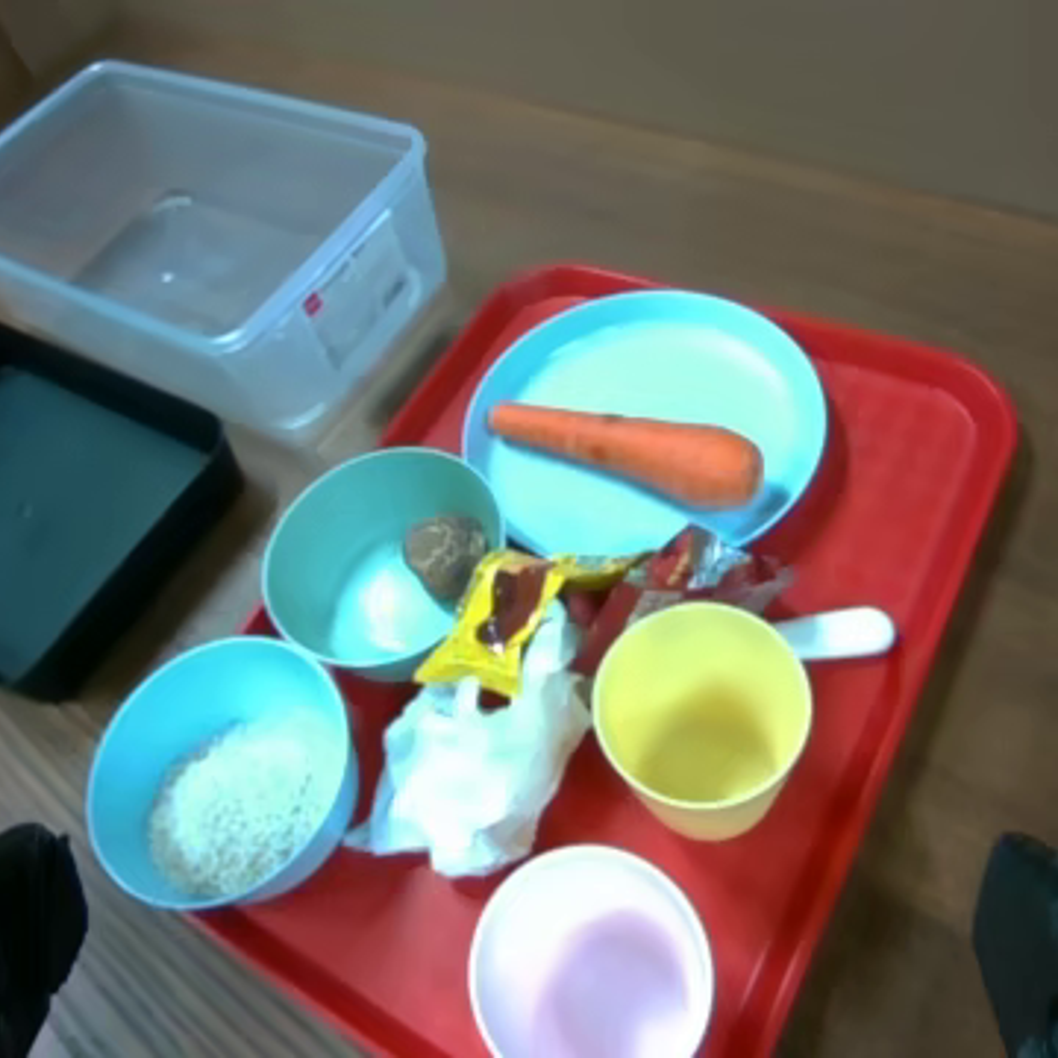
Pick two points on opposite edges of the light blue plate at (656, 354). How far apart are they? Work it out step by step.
True size ≈ 18.8 cm
Edge pixels: (461, 439), (824, 404)
Size in the image = √((824 - 461)² + (439 - 404)²) = 365 px
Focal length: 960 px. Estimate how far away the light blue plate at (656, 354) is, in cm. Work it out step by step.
Depth = focal length · true size / size in the image = 960 · 18.8 / 365 = 49.4 cm
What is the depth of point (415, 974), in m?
0.385
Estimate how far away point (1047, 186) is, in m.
0.524
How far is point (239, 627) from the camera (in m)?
0.482
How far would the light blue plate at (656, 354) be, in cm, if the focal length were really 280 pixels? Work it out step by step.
Depth = focal length · true size / size in the image = 280 · 18.8 / 365 = 14.4 cm
